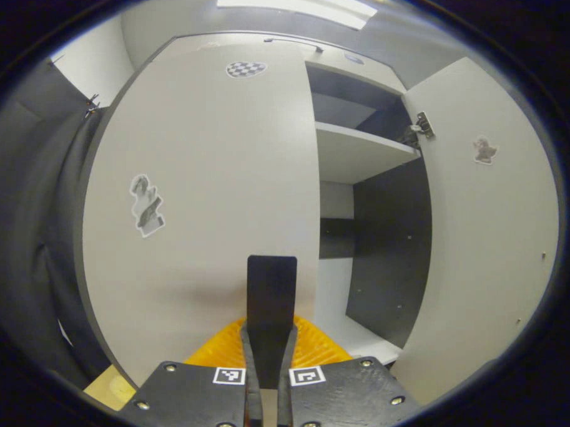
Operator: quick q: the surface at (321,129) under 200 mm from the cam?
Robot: no
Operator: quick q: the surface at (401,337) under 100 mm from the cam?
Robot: no
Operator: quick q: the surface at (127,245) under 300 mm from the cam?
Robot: yes
